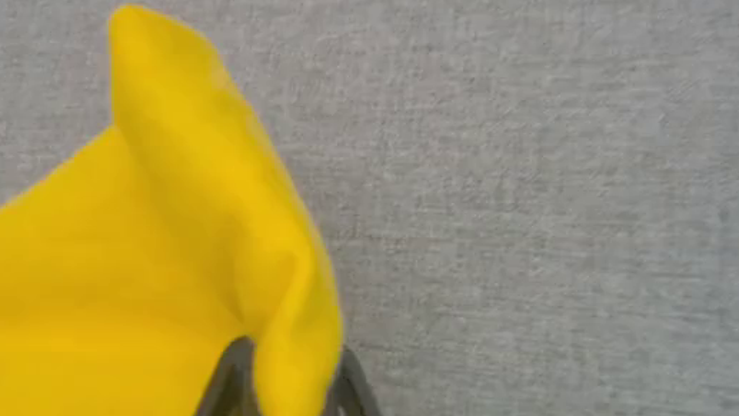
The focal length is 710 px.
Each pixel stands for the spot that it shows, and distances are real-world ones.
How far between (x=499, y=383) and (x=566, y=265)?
0.082 feet

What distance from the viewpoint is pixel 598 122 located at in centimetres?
14.6

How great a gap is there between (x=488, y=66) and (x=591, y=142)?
0.028 m

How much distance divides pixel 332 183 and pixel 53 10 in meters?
0.111

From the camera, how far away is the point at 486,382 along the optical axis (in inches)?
5.05

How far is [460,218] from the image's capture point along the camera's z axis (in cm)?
14.3

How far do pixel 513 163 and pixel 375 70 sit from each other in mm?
39

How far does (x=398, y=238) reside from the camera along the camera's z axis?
144mm

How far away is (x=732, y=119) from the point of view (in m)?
0.141

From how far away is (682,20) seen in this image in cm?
15.3

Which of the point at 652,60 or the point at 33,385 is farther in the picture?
the point at 652,60

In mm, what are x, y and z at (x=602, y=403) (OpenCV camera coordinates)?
(39, 33, 123)

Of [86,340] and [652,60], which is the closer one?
[86,340]

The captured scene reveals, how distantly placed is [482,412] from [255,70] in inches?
3.77

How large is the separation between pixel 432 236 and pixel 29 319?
8.3cm

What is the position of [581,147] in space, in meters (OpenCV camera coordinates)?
(0.039, -0.011, 0.144)

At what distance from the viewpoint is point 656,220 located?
5.31 inches

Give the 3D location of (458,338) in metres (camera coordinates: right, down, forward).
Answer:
(0.016, 0.024, 0.133)

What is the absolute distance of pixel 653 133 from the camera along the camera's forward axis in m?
0.142

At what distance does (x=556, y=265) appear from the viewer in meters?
0.135
